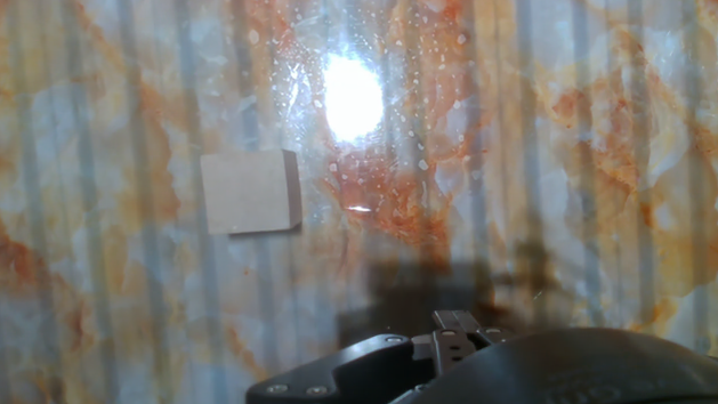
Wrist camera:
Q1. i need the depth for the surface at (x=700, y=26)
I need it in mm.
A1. Roughly 415 millimetres from the viewpoint.

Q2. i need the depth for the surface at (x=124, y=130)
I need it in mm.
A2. Roughly 424 millimetres from the viewpoint.

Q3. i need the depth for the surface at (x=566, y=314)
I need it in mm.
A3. Roughly 432 millimetres from the viewpoint.

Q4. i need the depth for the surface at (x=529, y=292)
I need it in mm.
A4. Roughly 431 millimetres from the viewpoint.

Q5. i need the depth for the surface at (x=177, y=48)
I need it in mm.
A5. Roughly 419 millimetres from the viewpoint.

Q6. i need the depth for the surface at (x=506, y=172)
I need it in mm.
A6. Roughly 424 millimetres from the viewpoint.

